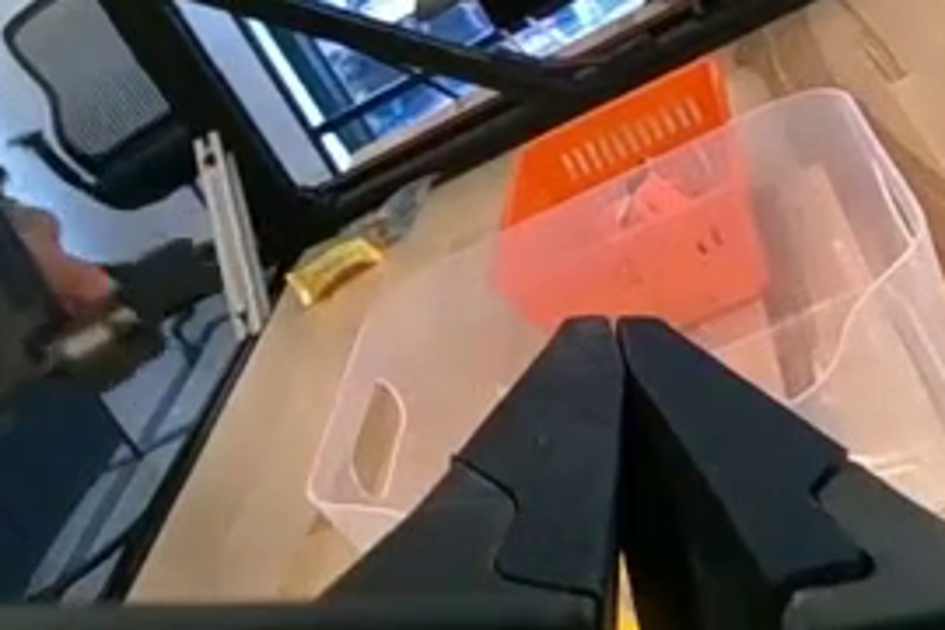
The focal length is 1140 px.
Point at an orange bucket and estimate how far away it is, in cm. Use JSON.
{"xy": [652, 253], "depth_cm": 44.2}
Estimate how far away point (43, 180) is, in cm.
334.8
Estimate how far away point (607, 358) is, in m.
0.094
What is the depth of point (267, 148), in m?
0.806
